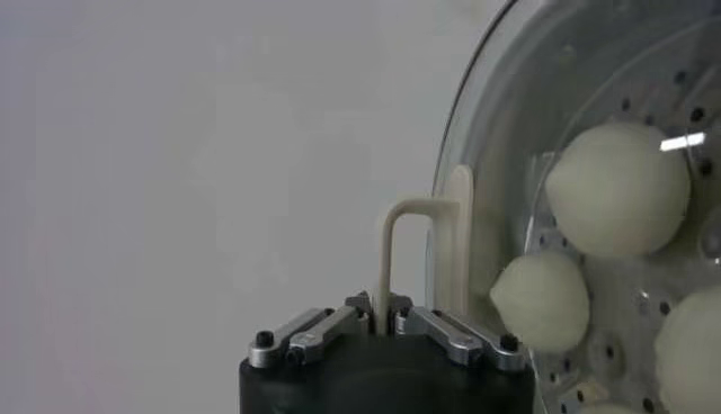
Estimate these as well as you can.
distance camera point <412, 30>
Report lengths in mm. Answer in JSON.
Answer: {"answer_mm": 519}
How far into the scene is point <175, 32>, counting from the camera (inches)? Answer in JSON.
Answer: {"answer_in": 19}
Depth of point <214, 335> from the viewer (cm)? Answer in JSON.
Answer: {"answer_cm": 48}
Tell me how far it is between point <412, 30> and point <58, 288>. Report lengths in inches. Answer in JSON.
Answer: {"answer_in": 23}
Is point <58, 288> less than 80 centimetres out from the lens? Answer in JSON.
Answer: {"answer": true}
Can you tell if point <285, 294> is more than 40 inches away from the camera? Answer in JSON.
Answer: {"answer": false}
